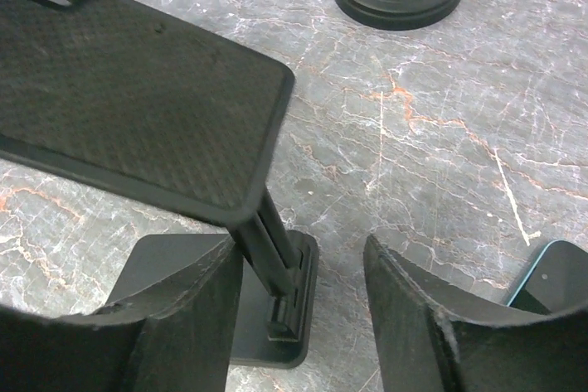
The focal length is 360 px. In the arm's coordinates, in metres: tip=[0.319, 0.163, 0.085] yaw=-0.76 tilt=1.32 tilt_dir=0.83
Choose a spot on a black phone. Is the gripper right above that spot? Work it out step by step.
Black phone: pixel (568, 279)
Where the gripper would land: (308, 264)
Gap right in the picture ≈ 0.143 m
Gap up in the picture ≈ -0.005 m
Picture right, in the arm's axes = (cos(yaw), sin(yaw)) = (cos(-0.76), sin(-0.76)) = (0.725, -0.689)
Picture up, in the arm's axes = (-sin(yaw), cos(yaw)) = (0.689, 0.725)
Move = gap right × picture right + gap up × picture up = 0.143 × (0.725, -0.689) + (-0.005) × (0.689, 0.725) = (0.100, -0.102) m
New position = tip + move = (0.319, 0.163) + (0.100, -0.102) = (0.419, 0.061) m
Length of the move = √(0.100² + (-0.102)²) = 0.143 m
Lined up (within 0.02 m)? 0.143 ≥ 0.02, so no
